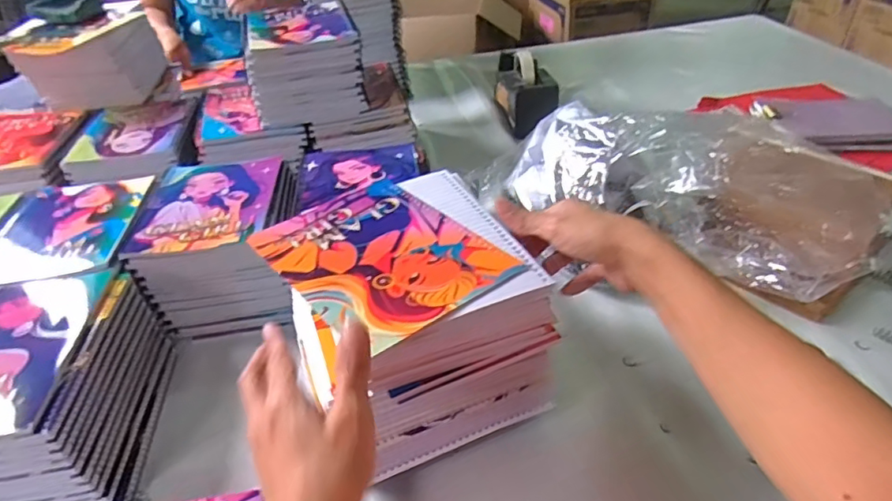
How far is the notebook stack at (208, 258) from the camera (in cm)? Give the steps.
Edges: (208, 165), (208, 335)
True span: about 21.3 cm
Apparent span = 335 - 165 = 170 px
Focal length: about 540 px
Depth = focal length * true span / apparent span = 540 * 21.3 / 170 = 67.7 cm
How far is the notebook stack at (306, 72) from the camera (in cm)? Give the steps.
Edges: (296, 7), (313, 124)
True span: about 18.3 cm
Apparent span = sqrt((313 - 296)^2 + (124 - 7)^2) = 118 px
Depth = focal length * true span / apparent span = 540 * 18.3 / 118 = 83.7 cm
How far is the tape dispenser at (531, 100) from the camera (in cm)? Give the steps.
Edges: (523, 50), (523, 139)
True span: about 16.3 cm
Apparent span = 139 - 50 = 89 px
Depth = focal length * true span / apparent span = 540 * 16.3 / 89 = 98.9 cm
